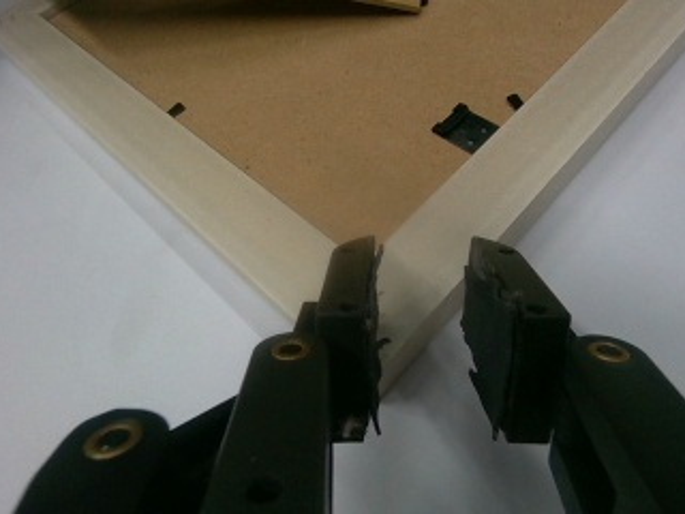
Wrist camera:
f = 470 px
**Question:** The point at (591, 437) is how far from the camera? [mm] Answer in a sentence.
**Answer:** The point at (591, 437) sits about 55 millimeters away.

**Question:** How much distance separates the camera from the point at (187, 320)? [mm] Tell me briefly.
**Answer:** 146 millimeters from the camera.

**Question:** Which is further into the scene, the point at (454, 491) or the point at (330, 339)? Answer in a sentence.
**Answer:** The point at (454, 491), it's more distant.

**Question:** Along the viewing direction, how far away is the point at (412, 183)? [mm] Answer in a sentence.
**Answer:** The depth is 134 millimeters.

